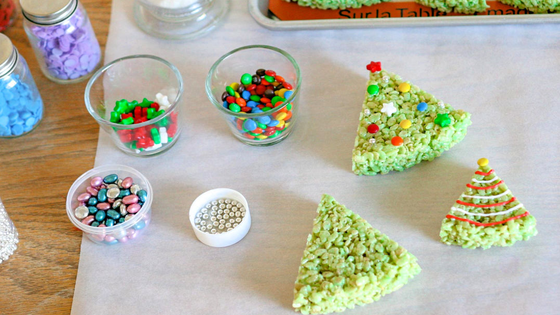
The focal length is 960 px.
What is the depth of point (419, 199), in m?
0.833
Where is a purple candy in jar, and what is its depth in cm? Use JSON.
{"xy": [58, 31], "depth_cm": 89.4}
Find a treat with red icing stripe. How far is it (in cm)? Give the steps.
Pixel: (486, 214)
Edge pixels: (442, 221), (524, 209)
Size in pixels = sqrt((524 - 442)^2 + (221 - 209)^2) = 83 px
Physical size: about 6.8 cm
Distance from the camera = focal length * physical size / size in pixels = 960 * 6.8 / 83 = 78.7 cm
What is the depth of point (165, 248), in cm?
83.3
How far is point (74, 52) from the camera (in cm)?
92.3
